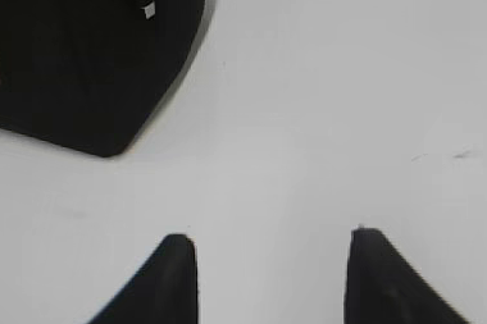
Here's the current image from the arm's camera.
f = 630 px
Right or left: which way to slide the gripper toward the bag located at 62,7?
left

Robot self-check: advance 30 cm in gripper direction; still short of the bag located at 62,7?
No.

